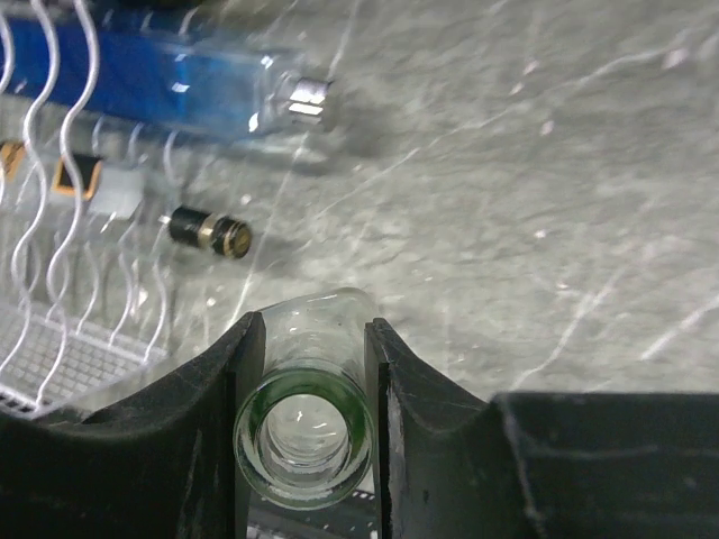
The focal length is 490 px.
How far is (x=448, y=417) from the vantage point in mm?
73

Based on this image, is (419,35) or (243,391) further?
(419,35)

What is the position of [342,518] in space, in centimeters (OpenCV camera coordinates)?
(-1.5, 19.9, 39.0)

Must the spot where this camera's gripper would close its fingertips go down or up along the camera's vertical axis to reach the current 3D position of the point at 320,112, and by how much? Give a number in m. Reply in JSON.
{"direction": "up", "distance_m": 0.117}

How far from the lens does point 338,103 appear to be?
35.6cm

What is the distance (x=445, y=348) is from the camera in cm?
35.1

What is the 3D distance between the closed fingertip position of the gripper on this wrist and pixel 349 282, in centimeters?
22.1

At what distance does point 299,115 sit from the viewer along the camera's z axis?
0.31m

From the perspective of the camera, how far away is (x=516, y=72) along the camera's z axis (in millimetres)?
314

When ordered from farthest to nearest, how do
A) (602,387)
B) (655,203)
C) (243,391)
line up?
(602,387) → (655,203) → (243,391)

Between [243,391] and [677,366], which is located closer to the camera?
[243,391]

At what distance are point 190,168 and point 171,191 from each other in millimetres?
28

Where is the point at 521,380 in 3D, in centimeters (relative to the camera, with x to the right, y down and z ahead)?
(10.9, 7.5, 33.6)

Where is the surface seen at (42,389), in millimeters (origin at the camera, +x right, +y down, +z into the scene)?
(-227, 85, 335)

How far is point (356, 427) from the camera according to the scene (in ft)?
0.44

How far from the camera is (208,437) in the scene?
8.0 centimetres

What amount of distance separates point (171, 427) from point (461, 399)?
0.05 meters

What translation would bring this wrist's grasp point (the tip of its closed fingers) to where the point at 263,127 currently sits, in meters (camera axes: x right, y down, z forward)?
(-0.050, -0.111, 0.165)

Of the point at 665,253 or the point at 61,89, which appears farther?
the point at 61,89

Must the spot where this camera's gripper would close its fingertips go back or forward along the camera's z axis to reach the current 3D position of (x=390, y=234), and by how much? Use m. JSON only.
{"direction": "forward", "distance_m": 0.206}

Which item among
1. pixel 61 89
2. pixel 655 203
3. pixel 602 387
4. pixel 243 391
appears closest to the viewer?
pixel 243 391

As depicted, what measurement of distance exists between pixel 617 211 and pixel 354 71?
199 mm

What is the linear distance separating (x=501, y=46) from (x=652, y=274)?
17.1cm

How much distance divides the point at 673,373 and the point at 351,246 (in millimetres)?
223

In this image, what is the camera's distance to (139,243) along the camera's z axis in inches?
17.06

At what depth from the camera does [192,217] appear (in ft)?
1.11
